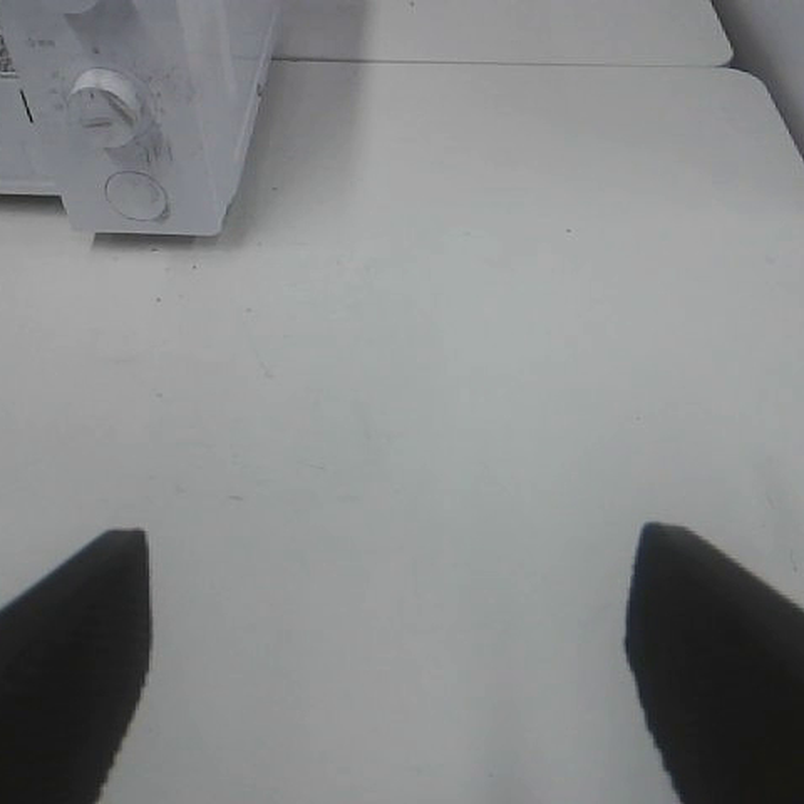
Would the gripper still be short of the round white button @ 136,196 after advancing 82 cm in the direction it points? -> no
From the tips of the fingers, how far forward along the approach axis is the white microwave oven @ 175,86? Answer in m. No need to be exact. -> 0.37 m in the pointing direction.
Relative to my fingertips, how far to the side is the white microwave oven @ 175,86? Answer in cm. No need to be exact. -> Close to 11 cm to the left.
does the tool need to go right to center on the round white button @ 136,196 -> no
